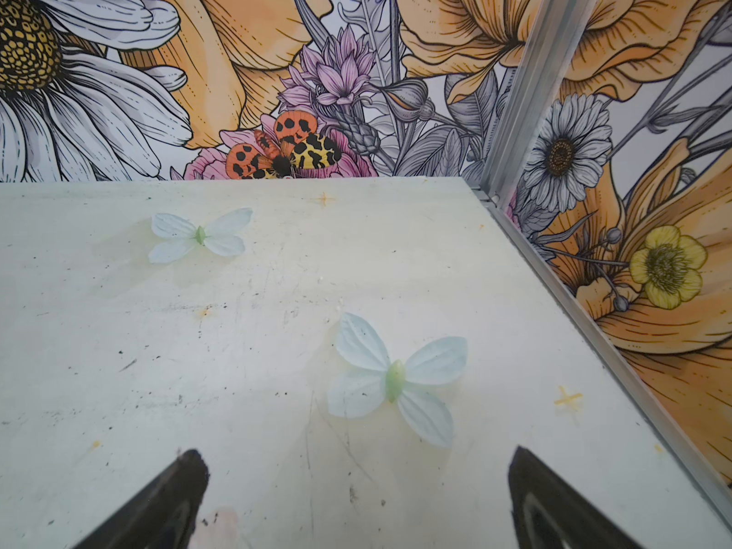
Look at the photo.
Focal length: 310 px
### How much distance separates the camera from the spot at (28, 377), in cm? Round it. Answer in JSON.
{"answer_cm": 19}

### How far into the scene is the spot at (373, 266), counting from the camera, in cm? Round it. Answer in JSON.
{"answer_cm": 29}

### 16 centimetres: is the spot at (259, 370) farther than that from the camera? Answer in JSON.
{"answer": true}

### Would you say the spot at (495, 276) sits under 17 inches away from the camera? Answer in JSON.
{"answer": true}

